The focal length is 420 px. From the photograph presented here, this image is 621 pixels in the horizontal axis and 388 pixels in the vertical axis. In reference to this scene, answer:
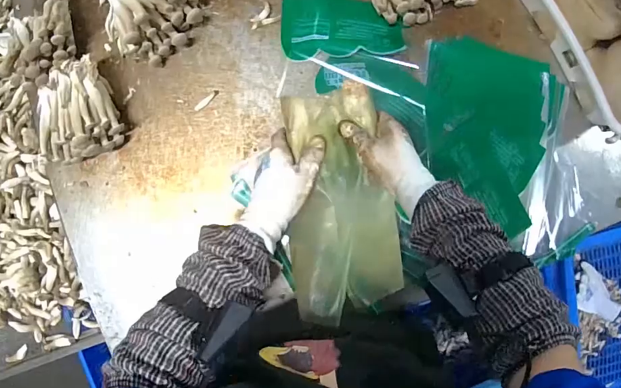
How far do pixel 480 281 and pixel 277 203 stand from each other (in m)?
0.240

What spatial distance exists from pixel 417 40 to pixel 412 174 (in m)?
0.268

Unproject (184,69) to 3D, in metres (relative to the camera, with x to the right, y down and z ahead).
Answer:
(-0.190, -0.199, 0.603)

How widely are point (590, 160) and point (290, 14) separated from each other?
565mm

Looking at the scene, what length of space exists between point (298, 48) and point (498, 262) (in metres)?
0.411

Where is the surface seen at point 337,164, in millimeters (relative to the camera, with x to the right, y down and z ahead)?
(35, -38, 536)

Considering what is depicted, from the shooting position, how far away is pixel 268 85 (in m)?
0.609

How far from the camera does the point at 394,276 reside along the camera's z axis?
1.866 ft

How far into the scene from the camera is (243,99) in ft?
2.008

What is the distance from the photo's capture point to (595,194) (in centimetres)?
61.0

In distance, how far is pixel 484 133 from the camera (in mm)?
616

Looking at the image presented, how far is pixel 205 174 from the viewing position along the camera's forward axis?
60.4 cm

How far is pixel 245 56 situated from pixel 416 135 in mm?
285

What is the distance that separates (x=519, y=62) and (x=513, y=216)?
26.4 centimetres

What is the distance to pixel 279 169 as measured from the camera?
0.490 meters

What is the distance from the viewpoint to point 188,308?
1.296ft

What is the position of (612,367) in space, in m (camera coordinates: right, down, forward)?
(0.859, 0.428, 0.846)

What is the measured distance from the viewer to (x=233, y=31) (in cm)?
60.8
